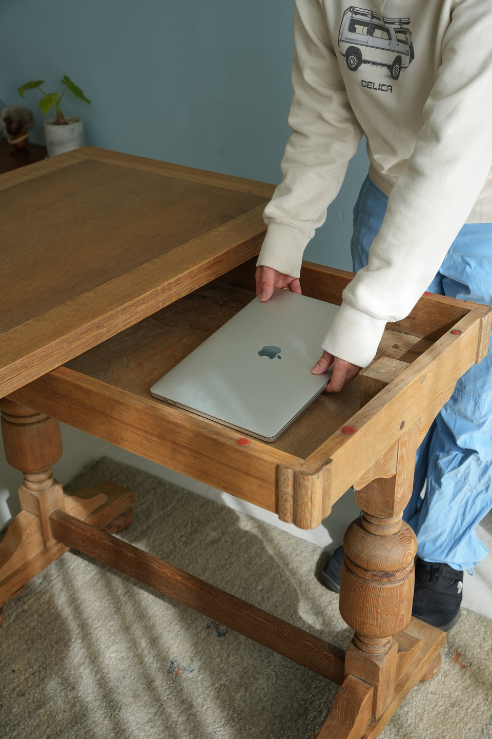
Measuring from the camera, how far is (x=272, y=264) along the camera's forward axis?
3.40 ft

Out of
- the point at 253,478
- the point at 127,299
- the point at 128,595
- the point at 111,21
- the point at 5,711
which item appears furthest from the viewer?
the point at 111,21

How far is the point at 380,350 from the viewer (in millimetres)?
977

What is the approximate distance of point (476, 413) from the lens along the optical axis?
3.83 ft

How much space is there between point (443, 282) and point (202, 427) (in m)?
0.58

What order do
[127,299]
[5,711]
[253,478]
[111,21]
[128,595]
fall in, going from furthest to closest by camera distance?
[111,21]
[128,595]
[5,711]
[127,299]
[253,478]

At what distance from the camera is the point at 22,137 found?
259 centimetres

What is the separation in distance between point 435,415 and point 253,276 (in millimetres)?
424

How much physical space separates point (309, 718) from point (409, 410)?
1.93 feet

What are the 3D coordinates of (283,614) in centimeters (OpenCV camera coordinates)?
(7, 44, 129)

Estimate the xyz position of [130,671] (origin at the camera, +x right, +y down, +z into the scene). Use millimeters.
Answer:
(-195, 508, 1201)

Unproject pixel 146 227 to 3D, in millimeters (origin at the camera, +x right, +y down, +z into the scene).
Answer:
(-154, -220, 1103)

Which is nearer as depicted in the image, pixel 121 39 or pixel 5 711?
pixel 5 711

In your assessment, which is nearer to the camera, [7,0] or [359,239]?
[359,239]

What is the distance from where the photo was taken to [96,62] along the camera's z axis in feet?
7.72

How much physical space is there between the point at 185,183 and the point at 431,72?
53cm

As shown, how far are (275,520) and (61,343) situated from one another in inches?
33.4

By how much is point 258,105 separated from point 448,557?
1381mm

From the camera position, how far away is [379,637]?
3.17 ft

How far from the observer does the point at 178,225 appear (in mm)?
1112

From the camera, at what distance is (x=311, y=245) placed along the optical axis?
214 centimetres

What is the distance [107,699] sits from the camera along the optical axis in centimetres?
115
